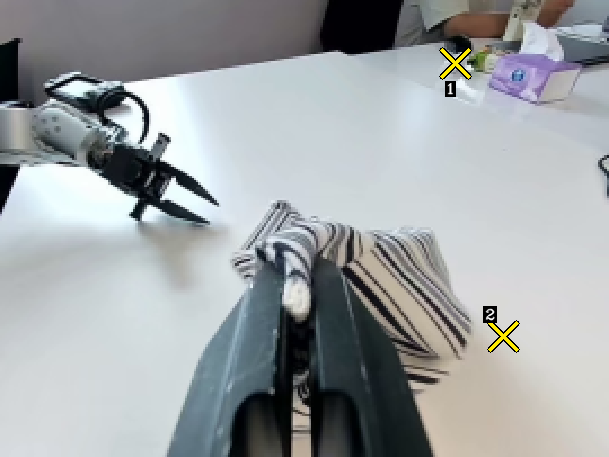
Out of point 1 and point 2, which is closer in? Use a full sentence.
Of point 1 and point 2, the lower depth value goes to point 2.
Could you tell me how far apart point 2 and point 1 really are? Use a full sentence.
The vector from point 2 to point 1 has a length of 0.744 m.
